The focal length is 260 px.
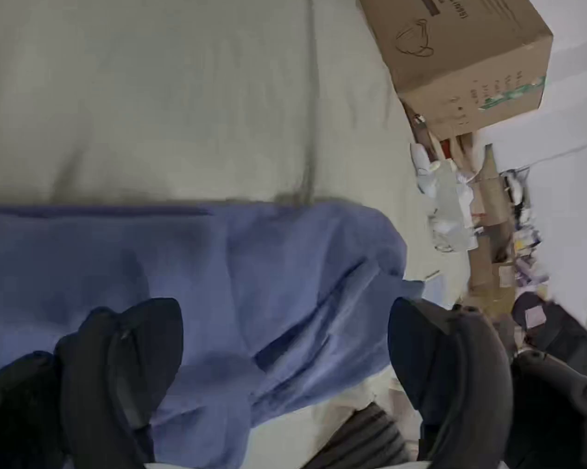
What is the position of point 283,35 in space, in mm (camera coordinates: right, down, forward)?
(-11, -253, 271)

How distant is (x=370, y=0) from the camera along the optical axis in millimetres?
624

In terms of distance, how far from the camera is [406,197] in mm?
482

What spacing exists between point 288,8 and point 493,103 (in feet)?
2.602

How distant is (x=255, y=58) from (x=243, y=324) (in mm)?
252

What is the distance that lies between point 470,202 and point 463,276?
26.3 centimetres

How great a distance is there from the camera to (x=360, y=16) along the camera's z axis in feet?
1.864

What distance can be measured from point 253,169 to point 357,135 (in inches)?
8.61

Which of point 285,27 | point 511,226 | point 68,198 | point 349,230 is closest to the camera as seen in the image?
point 68,198

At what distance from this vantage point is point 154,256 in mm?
139

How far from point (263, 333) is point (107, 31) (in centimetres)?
25.1

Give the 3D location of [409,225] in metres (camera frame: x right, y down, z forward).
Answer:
(0.222, -0.012, 0.474)

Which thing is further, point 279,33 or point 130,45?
point 279,33

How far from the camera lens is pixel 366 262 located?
0.772ft

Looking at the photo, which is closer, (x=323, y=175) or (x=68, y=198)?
(x=68, y=198)

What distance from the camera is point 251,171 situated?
0.700 feet

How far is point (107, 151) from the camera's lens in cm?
13.0

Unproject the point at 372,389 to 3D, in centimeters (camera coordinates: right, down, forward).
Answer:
(10.6, 21.4, 31.4)

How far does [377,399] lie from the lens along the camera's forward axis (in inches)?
12.70

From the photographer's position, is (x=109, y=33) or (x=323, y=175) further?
(x=323, y=175)

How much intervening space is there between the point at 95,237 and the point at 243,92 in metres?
0.179

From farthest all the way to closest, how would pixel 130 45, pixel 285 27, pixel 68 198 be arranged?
pixel 285 27 → pixel 130 45 → pixel 68 198

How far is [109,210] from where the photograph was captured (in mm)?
128
